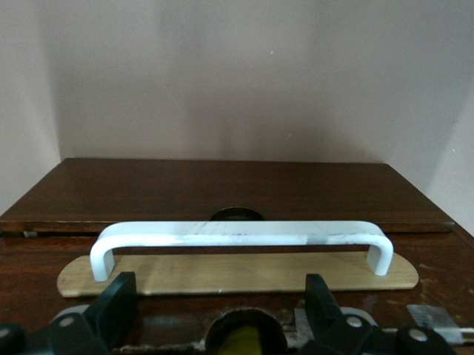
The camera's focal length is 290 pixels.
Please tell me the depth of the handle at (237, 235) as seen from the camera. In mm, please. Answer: 151
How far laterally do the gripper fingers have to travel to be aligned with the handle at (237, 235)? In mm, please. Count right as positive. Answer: 9
